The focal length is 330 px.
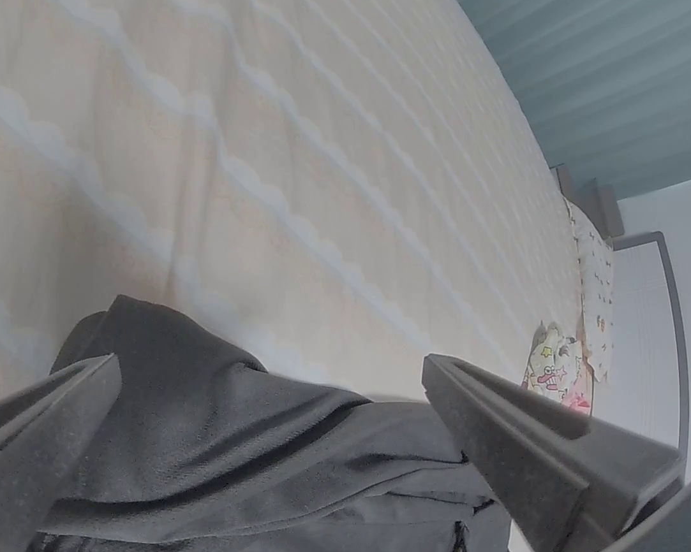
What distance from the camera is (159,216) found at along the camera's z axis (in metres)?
0.147

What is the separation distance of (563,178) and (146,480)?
2.113 meters

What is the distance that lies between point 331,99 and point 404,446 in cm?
29.9

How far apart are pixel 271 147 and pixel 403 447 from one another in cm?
25.7

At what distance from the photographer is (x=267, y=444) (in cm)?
17.3

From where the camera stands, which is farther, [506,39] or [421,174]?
[506,39]

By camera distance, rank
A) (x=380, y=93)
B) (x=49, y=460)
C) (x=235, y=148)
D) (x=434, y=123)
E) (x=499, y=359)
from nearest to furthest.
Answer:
(x=49, y=460)
(x=235, y=148)
(x=380, y=93)
(x=434, y=123)
(x=499, y=359)

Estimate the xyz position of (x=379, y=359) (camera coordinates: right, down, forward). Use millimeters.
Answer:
(27, 66, 271)

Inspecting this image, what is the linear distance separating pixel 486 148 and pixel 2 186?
68.3 centimetres

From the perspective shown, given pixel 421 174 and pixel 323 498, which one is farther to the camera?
pixel 421 174

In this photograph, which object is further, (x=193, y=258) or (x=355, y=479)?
(x=355, y=479)

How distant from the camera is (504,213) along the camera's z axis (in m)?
0.596

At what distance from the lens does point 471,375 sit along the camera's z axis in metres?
0.090

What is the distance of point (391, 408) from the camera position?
261mm

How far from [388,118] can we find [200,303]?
0.904ft

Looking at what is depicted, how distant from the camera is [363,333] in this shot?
0.259m

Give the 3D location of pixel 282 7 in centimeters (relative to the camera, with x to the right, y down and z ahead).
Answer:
(-4.6, -24.0, 23.3)

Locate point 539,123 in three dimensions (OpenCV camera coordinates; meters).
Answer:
(1.023, -0.709, 1.500)

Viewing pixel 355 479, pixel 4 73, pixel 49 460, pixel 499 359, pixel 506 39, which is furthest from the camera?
pixel 506 39

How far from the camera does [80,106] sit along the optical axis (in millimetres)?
113

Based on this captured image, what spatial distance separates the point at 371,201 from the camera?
281 mm

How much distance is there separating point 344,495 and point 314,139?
0.852ft

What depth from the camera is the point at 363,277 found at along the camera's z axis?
0.264 meters
